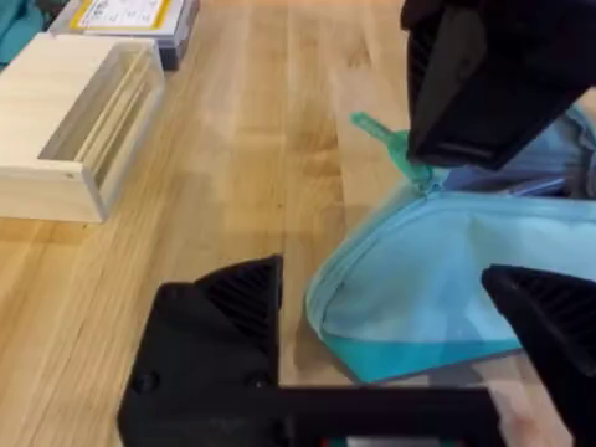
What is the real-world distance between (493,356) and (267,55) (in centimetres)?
38.4

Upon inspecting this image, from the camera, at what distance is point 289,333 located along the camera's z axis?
0.909ft

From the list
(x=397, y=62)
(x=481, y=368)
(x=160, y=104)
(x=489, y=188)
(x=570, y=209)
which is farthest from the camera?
(x=397, y=62)

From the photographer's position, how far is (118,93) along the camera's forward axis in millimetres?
371

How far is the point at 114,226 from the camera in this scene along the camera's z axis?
330 mm

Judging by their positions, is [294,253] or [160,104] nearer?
[294,253]

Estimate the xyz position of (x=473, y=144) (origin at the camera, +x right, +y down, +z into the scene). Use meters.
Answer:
(0.065, -0.029, 0.171)

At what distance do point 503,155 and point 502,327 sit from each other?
0.384ft

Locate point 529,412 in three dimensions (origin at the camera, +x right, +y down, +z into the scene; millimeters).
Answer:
(127, 104, 252)

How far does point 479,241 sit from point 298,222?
14.4 cm

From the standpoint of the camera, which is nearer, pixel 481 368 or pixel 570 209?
pixel 570 209

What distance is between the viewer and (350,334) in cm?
24.5

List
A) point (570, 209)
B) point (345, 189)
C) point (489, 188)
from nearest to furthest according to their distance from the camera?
point (570, 209), point (489, 188), point (345, 189)

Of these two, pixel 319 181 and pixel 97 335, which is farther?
pixel 319 181

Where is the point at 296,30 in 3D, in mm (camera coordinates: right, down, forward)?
(-3, -231, 545)

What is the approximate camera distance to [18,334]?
26.9 cm

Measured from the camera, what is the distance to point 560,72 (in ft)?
0.427

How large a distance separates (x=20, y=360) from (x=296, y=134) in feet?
0.894

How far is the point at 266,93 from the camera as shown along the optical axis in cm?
45.3

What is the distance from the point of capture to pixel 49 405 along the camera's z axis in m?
0.242

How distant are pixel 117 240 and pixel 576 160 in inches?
12.55

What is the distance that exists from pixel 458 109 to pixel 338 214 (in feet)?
0.640

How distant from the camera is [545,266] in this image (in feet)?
0.771
